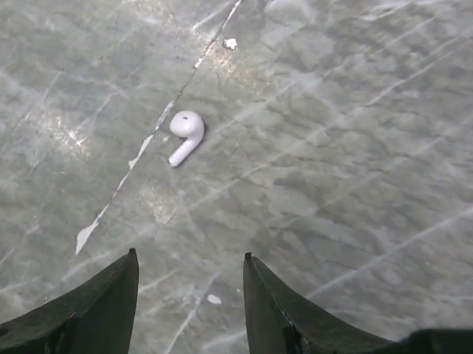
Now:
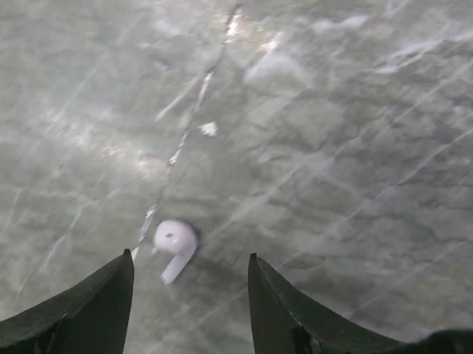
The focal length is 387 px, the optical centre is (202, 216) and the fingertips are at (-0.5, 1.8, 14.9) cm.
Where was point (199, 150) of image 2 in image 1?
[219, 59]
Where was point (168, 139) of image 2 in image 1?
[197, 47]
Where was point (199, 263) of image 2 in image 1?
[201, 154]
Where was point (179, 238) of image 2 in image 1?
[192, 122]
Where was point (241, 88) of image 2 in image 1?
[261, 15]
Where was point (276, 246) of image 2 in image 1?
[266, 146]
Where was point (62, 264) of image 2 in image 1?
[81, 143]
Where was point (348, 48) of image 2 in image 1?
out of view
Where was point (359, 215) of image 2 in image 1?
[334, 127]
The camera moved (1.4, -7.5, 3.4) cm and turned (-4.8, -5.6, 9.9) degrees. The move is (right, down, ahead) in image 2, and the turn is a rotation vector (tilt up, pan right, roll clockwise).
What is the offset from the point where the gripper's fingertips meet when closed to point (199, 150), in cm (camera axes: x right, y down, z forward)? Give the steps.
In image 1: (219, 59)
Lens distortion: small
Without the rotation = (219, 59) rotated by (4.8, 5.6, -9.9) degrees = (227, 15)
Shift in y = 15 - 150 = -135 px
Pixels from centre = 15 - 216 = -201 px
Depth = (focal length * move down - pixels from centre * move ahead) / shift = (387 * (-7.5) - (-201) * 3.4) / (-135) = (-2902.5 - (-683.4)) / (-135) = -2219.1 / (-135) = 16.4 cm
Right of the camera = (x - centre x) * depth / focal length = (199 - 202) * 16.4 / 387 = -0.1 cm
Down from the camera = (y - centre y) * depth / focal length = (150 - 216) * 16.4 / 387 = -2.8 cm
From the fingertips = (right, down, depth) - fingertips = (-0.1, -2.8, 16.4) - (-0.5, 1.8, 14.9) = (0.4, -4.6, 1.5) cm
Is that point where the fingertips would close? no
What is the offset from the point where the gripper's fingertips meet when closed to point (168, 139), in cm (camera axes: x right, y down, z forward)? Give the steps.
In image 1: (197, 47)
Lens distortion: small
Without the rotation = (197, 47) rotated by (4.8, 5.6, -9.9) degrees = (202, 7)
Shift in y = 7 - 139 = -132 px
Pixels from centre = 7 - 216 = -209 px
Depth = (focal length * move down - pixels from centre * move ahead) / shift = (387 * (-7.5) - (-209) * 3.4) / (-132) = (-2902.5 - (-710.6)) / (-132) = -2191.9 / (-132) = 16.6 cm
Right of the camera = (x - centre x) * depth / focal length = (168 - 202) * 16.6 / 387 = -1.5 cm
Down from the camera = (y - centre y) * depth / focal length = (139 - 216) * 16.6 / 387 = -3.3 cm
From the fingertips = (right, down, depth) - fingertips = (-1.5, -3.3, 16.6) - (-0.5, 1.8, 14.9) = (-1.0, -5.1, 1.7) cm
Is that point where the fingertips would close? no
